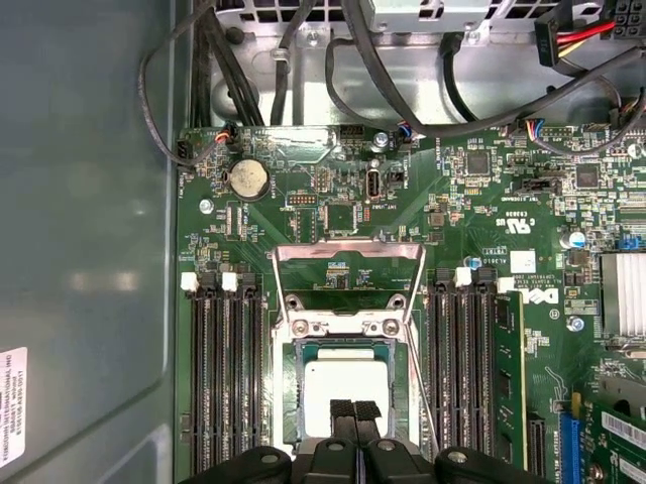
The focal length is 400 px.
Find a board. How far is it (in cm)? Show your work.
Position in the image: (499, 207)
Endpoints: (178, 302), (601, 304)
Apparent size = sqrt((601 - 178)^2 + (304 - 302)^2) = 423 px
Real size ≈ 22.3 cm
Depth = focal length * real size / apparent size = 400 * 22.3 / 423 = 21.1 cm
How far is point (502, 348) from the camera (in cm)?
19.4
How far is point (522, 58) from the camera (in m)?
0.231
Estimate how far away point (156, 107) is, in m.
0.198
